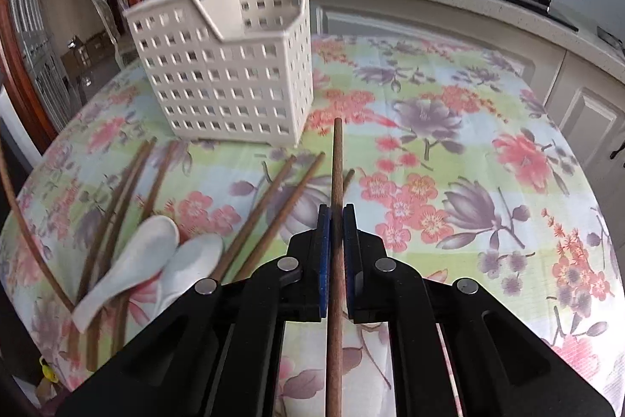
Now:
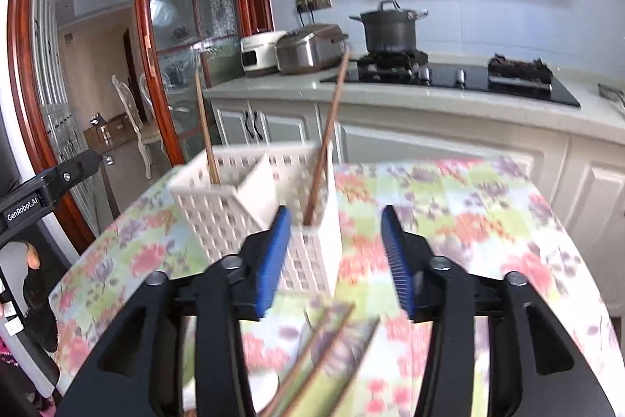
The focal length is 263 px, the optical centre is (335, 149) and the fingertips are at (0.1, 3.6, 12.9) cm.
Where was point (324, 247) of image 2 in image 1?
[289, 61]
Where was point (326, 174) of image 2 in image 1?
[300, 1]
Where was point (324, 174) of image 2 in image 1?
[298, 0]
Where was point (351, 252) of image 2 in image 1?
[323, 104]
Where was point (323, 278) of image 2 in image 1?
[286, 107]
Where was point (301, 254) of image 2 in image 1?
[261, 73]
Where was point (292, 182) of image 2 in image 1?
[262, 11]
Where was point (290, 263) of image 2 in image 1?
[248, 87]
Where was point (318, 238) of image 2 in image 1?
[283, 45]
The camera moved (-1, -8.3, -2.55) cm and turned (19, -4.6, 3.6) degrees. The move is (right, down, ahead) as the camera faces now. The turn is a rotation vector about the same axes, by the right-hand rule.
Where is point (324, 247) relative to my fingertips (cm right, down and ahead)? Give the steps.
Same point in image 1: (289, 61)
Lens distortion: too large to triangulate
Depth by eye ≈ 21.4 cm
Right of the camera ≈ -0.9 cm
Down from the camera ≈ 8.4 cm
From the fingertips = (right, down, depth) - fingertips = (-0.9, 8.4, 21.4) - (0.1, 3.6, 12.9) = (-1.0, 4.8, 8.5) cm
Between the fingers? no
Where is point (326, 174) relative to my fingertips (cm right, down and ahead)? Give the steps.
Same point in image 1: (300, 1)
Lens distortion: too large to triangulate
Depth by eye ≈ 24.6 cm
Right of the camera = (x - centre x) × depth / focal length = (326 - 335) × 24.6 / 263 = -0.8 cm
Down from the camera = (y - centre y) × depth / focal length = (174 - 149) × 24.6 / 263 = 2.3 cm
From the fingertips = (right, down, depth) - fingertips = (-0.8, 2.3, 24.6) - (0.1, 3.6, 12.9) = (-0.9, -1.3, 11.7) cm
Between the fingers? no
